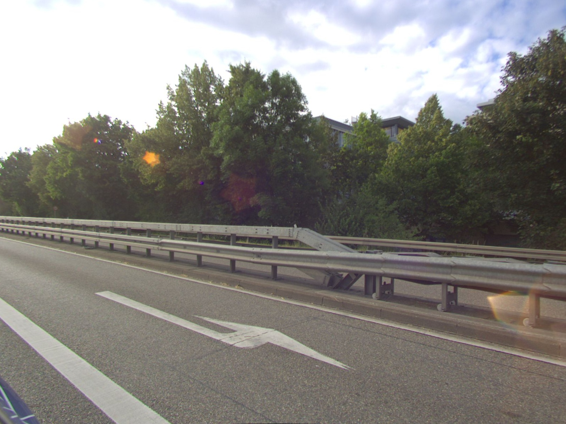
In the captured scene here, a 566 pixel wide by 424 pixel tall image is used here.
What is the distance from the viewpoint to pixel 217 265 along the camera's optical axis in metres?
11.0

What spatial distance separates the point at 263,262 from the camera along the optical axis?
6.98 meters

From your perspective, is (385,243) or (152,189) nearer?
(385,243)

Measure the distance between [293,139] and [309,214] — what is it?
9.20m

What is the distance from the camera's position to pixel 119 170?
131 ft

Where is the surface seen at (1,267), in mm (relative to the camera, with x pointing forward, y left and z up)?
(9512, 7659, -1479)

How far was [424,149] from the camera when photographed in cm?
2534

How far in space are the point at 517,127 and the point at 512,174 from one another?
182 inches

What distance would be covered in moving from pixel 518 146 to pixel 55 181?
153 ft

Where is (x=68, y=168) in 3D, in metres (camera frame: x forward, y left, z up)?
(42.14, 25.79, 5.07)

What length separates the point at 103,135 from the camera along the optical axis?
4073 centimetres

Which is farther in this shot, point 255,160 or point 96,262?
point 255,160

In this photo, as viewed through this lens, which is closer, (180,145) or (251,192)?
(251,192)

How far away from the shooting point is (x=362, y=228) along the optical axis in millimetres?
19865

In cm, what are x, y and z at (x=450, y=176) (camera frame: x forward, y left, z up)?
(2356, -1109, 228)

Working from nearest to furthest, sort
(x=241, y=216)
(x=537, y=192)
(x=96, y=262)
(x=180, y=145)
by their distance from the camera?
(x=96, y=262) < (x=537, y=192) < (x=241, y=216) < (x=180, y=145)

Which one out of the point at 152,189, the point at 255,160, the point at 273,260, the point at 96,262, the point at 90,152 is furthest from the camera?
the point at 90,152

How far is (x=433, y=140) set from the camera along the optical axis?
26.6 meters

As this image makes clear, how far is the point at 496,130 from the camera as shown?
47.2ft

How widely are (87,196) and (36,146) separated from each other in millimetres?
15708

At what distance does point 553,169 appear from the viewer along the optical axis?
553 inches

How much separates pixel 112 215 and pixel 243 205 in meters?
22.9

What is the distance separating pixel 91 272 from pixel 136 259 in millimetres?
1805
